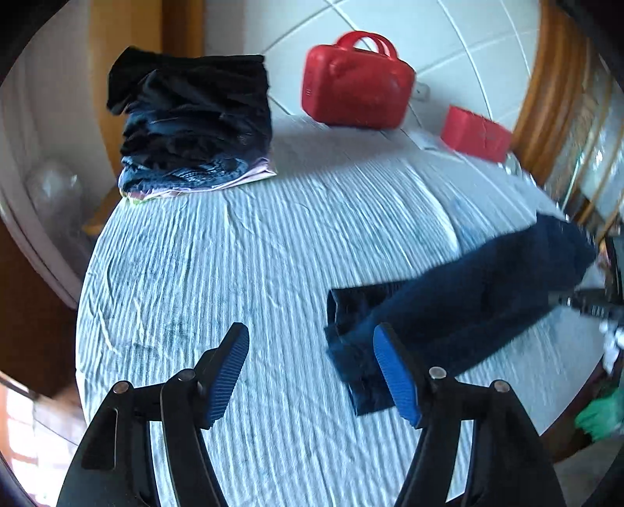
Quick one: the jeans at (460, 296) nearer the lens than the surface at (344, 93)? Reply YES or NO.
YES
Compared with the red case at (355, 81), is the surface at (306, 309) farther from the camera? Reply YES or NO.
NO
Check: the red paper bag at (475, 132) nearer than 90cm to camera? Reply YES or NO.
YES
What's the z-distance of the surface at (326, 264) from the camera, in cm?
around 26.2cm
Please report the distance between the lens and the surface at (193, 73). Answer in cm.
around 18.7cm
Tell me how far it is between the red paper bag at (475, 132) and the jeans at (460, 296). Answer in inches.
around 26.4in
